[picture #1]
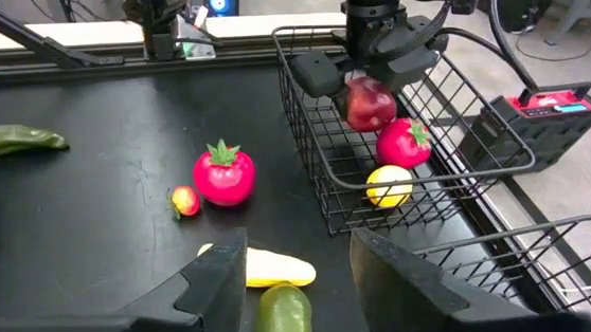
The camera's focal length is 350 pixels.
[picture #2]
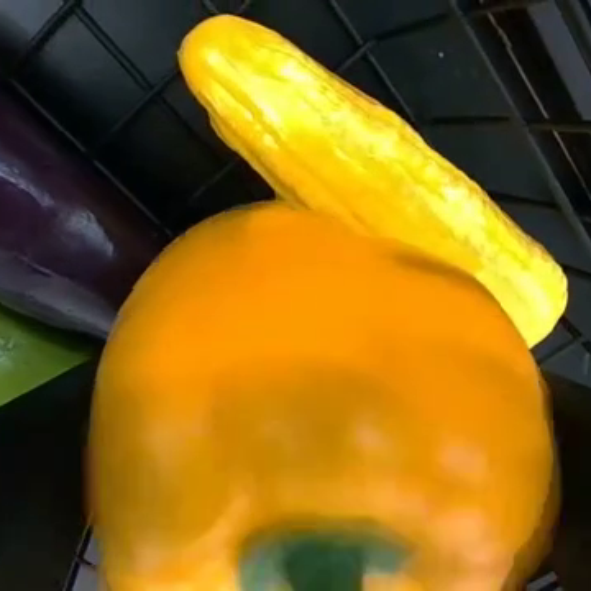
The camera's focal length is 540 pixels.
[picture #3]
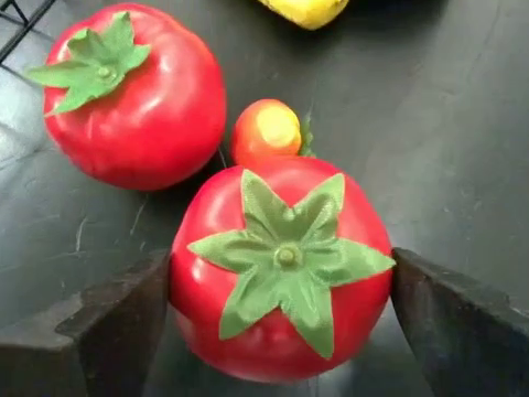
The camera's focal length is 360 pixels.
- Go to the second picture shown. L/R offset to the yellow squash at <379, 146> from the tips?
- Maybe 1.7 centimetres to the right.
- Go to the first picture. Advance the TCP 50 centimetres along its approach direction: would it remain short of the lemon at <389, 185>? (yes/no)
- no
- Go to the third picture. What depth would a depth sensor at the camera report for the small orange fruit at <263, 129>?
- It's about 12.8 centimetres away.
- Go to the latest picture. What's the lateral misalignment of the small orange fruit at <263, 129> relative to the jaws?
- 0.4 centimetres to the left, approximately.
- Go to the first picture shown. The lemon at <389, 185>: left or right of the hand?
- My answer: right.
